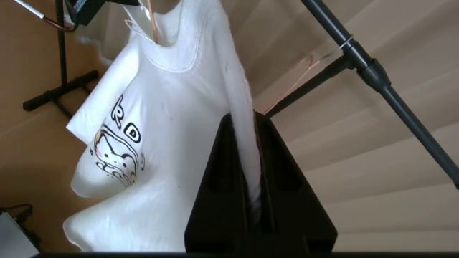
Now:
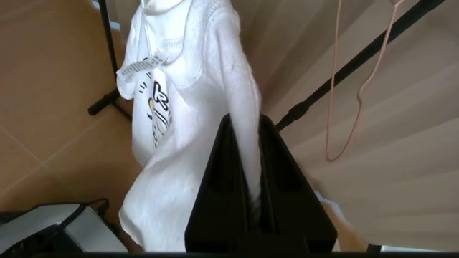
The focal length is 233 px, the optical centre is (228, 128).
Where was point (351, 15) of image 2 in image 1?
[290, 60]
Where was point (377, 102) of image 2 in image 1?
[306, 135]
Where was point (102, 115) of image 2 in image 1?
[39, 112]
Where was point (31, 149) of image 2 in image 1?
out of view
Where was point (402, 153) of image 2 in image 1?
[322, 180]
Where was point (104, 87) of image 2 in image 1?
[47, 82]
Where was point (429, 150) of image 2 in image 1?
[342, 179]
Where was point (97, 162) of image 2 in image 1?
[26, 163]
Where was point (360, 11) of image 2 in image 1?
[297, 59]
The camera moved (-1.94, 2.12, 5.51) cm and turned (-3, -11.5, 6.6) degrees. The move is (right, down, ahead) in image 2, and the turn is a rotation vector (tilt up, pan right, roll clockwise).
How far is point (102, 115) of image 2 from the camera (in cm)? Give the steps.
Same point in image 1: (39, 112)
Lens distortion: small
Corrected for the turn = (39, 112) rotated by (3, 11.5, -6.6) degrees = (105, 119)
Shift in y = 119 - 115 = 4 px, too small to triangulate
Depth by eye ~ 116.9 cm
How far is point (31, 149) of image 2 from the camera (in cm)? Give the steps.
Same point in image 1: out of view, so can't triangulate
Depth by eye ~ 102.6 cm
